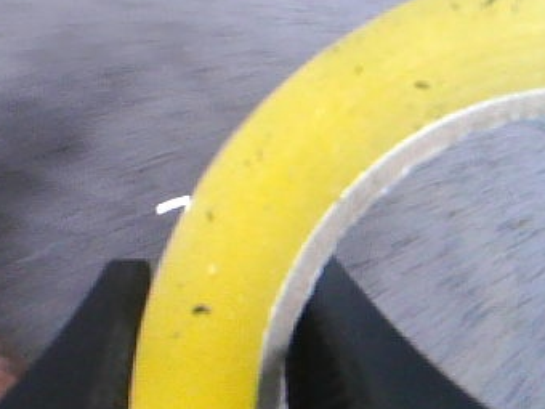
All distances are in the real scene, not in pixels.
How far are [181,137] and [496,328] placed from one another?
125mm

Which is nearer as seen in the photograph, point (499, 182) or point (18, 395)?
point (18, 395)

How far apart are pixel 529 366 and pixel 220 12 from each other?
6.36 inches

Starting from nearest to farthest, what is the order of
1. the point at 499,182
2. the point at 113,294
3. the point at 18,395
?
the point at 18,395
the point at 113,294
the point at 499,182

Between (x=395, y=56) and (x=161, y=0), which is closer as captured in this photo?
(x=395, y=56)

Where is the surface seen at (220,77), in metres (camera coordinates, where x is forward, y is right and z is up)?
(0.287, -0.019, 0.047)

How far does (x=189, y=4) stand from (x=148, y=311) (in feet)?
0.714

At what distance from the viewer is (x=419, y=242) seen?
0.275 m

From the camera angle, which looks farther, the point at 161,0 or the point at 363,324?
the point at 161,0

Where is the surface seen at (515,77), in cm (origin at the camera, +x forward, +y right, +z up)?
(9.0, 2.8, 1.4)

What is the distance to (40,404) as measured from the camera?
75mm

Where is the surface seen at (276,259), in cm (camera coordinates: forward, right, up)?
(9.0, 0.0, -0.6)

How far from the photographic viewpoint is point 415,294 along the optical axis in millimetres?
274

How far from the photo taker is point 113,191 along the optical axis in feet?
0.939

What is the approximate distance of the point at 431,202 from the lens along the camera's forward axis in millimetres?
275

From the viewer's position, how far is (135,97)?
0.947 feet

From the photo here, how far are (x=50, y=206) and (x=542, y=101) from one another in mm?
226

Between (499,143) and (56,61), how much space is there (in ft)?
0.539

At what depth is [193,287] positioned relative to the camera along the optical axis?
90mm

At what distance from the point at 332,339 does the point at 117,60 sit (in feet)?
0.734

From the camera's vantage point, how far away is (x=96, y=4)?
293 mm

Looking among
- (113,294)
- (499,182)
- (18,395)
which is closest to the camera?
(18,395)

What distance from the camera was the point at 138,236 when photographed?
0.932ft
